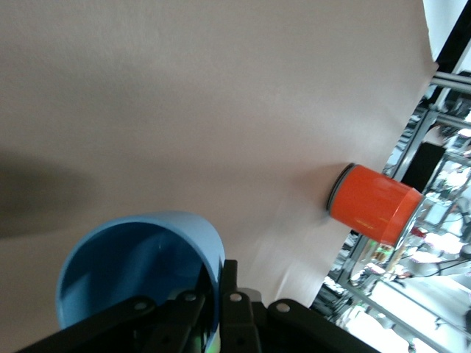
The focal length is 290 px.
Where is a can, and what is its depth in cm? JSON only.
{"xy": [374, 204], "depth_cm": 75.6}
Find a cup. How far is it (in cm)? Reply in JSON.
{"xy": [146, 257], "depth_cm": 20.6}
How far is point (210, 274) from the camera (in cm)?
13.2
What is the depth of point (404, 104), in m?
1.012
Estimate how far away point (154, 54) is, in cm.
26.3
